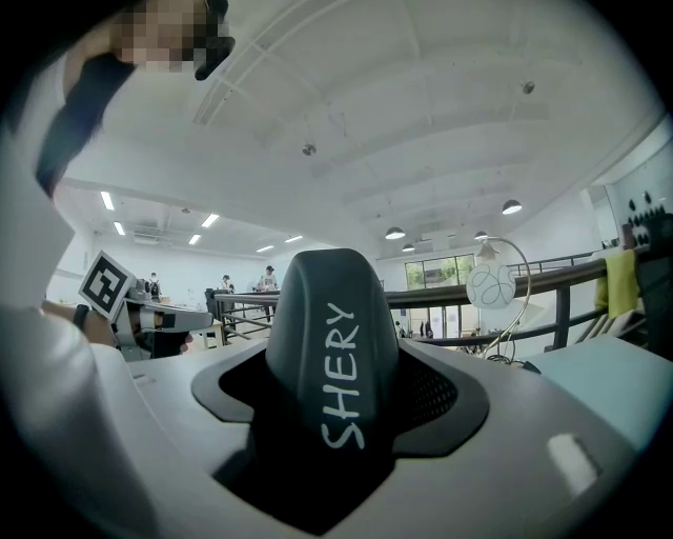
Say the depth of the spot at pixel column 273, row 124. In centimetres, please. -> 194.5 centimetres
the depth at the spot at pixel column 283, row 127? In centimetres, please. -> 203.3 centimetres
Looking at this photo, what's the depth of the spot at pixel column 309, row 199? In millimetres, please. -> 3564 millimetres
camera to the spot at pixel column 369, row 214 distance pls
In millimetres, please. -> 5125 millimetres
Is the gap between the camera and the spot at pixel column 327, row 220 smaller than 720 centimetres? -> yes
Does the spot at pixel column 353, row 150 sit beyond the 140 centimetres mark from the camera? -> yes
